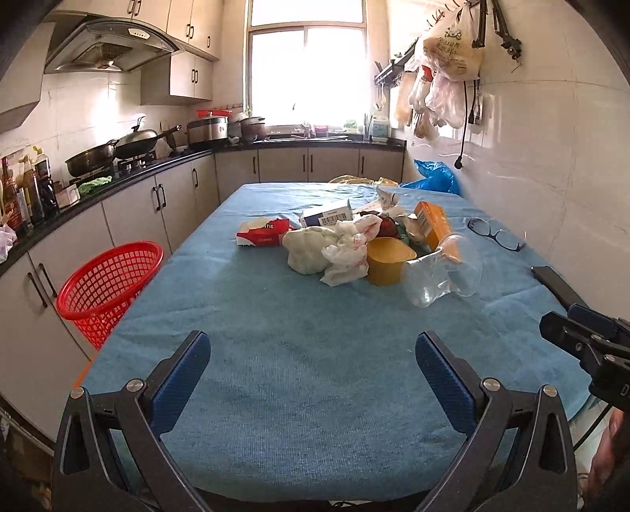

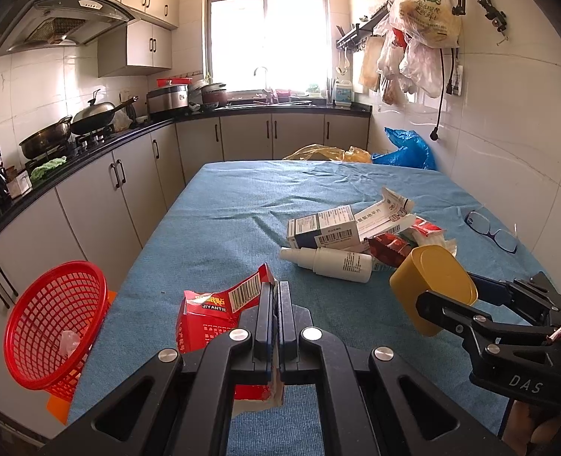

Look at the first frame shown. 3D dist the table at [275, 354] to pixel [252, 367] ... 2.2 centimetres.
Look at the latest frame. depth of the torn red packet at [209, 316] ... 11.7 centimetres.
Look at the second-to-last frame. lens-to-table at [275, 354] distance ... 18.5 centimetres.
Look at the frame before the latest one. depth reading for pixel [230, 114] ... 177.2 centimetres.
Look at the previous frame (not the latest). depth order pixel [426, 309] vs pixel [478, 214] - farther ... Pixel [478, 214].
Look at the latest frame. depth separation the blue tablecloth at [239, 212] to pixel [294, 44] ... 124.7 centimetres.
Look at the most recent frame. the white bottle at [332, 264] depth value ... 22.6 centimetres.
